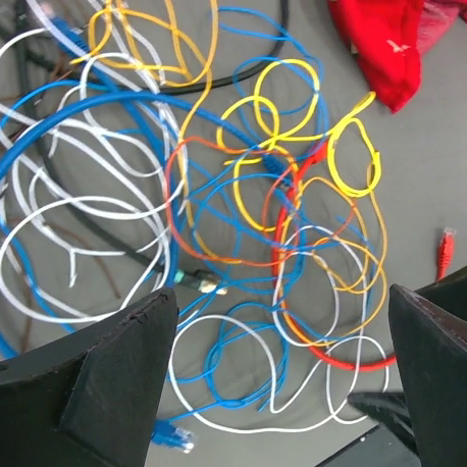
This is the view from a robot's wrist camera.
**From the tips of the fingers, how far forward along the approach axis is the red plug at (447, 247)?**
0.198 meters

**To center the gripper on the red plug at (447, 247), go left or right?**
Right

